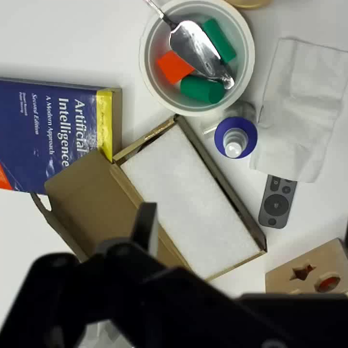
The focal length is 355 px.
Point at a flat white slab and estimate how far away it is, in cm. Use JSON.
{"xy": [188, 198], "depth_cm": 55.5}
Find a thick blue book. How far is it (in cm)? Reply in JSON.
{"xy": [26, 127], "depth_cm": 56.7}
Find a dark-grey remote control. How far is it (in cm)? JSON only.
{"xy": [277, 203], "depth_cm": 57.0}
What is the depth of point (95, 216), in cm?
52.9
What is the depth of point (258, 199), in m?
0.577
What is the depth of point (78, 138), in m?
0.557
